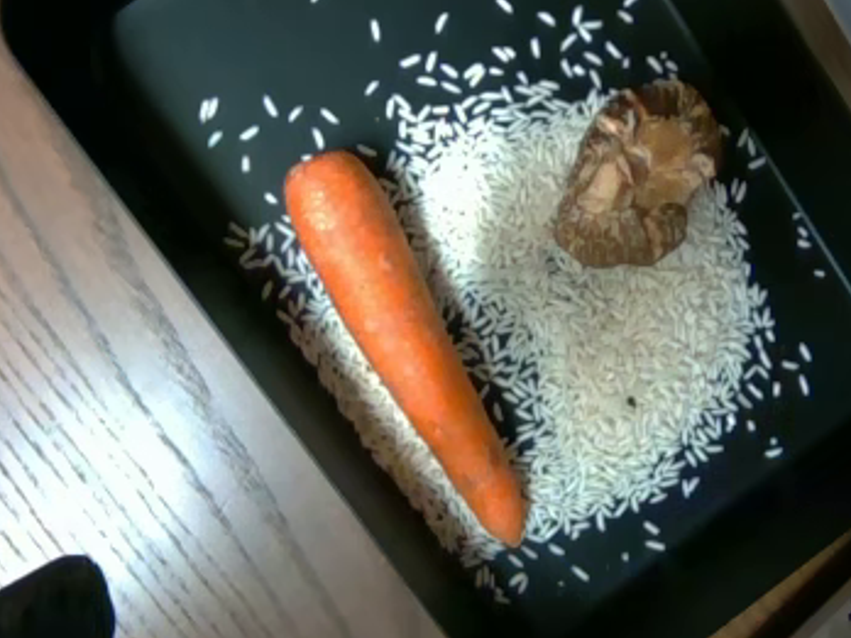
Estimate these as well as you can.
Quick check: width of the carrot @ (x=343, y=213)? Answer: 2.3 centimetres
